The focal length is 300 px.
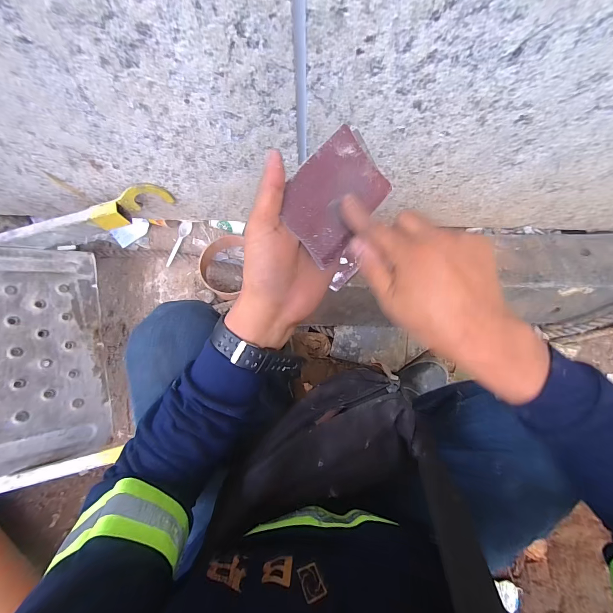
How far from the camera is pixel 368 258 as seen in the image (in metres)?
0.249

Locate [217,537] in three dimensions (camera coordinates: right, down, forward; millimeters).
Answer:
(-80, 207, 271)

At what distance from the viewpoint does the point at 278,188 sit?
0.238 m

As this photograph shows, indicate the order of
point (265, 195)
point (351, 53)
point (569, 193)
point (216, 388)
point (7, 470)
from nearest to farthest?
1. point (265, 195)
2. point (216, 388)
3. point (351, 53)
4. point (7, 470)
5. point (569, 193)

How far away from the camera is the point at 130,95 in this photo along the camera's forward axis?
0.370 metres

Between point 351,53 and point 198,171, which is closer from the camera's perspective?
point 351,53

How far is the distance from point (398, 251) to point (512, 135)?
34.3cm

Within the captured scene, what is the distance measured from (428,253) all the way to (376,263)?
0.041m

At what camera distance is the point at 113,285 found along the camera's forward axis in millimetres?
829

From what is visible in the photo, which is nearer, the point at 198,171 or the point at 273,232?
the point at 273,232

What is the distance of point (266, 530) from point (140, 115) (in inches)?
20.41

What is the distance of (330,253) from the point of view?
0.269 m

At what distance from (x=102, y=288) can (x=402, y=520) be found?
871mm

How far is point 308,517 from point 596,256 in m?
0.822

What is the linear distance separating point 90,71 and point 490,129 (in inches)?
19.60

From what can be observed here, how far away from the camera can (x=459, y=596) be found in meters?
0.201

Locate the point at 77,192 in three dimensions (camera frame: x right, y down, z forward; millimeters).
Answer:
(-473, -235, 626)

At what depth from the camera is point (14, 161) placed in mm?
514

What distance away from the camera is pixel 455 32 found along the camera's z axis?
28.7 cm

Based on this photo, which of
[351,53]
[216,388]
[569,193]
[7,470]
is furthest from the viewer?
[569,193]

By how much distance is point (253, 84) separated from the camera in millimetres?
350

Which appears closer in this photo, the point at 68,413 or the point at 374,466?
the point at 374,466

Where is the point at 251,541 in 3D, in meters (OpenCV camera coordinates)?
(-0.053, 0.227, 0.292)
